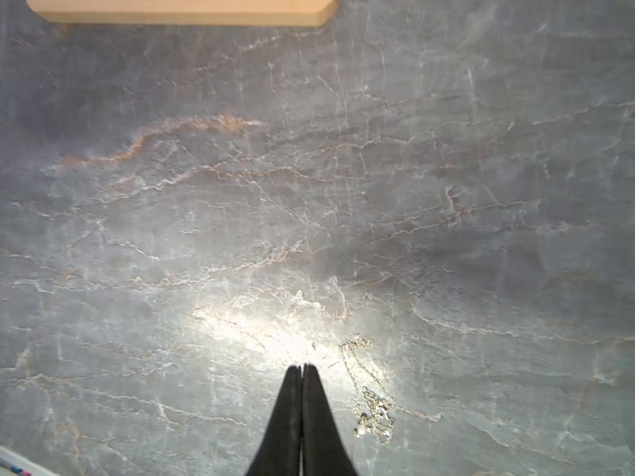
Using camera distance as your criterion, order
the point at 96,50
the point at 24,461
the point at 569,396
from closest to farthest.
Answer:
the point at 569,396 → the point at 96,50 → the point at 24,461

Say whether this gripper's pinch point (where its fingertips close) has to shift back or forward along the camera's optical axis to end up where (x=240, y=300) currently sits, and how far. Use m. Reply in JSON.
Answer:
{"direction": "forward", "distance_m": 0.092}

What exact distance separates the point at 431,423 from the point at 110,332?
9.48 inches

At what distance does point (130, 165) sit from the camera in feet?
0.638

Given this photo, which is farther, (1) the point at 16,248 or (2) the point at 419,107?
(1) the point at 16,248

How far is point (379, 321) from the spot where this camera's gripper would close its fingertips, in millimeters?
94

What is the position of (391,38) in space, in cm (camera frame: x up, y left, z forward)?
(11.8, -4.6, 16.9)

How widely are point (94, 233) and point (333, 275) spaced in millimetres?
192

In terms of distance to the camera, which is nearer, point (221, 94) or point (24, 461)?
point (221, 94)

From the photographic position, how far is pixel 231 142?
0.184 meters

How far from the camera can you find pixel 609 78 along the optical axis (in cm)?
15.8

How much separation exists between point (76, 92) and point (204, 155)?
0.124m

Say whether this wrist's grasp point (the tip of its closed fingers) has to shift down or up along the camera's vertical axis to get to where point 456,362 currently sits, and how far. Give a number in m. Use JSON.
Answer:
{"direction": "down", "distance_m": 0.024}

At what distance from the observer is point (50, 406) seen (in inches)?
8.32

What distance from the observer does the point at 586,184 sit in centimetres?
16.2

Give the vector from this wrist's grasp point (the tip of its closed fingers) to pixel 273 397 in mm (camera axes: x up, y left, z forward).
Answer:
(-56, 25, 92)

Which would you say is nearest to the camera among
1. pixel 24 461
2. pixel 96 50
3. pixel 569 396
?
pixel 569 396

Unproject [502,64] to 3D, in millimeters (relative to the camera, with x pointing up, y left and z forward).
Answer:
(96, -109, 164)

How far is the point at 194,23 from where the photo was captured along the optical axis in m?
0.181

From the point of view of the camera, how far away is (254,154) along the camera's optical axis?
18.3 centimetres

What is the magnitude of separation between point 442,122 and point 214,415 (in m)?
0.243

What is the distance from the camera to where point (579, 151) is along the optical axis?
0.162 metres

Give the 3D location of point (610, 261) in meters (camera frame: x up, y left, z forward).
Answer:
(-0.012, -0.164, 0.163)

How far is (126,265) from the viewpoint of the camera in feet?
0.650

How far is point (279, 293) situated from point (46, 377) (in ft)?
0.712

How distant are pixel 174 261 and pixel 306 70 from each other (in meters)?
0.158

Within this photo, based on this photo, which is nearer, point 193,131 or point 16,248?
point 193,131
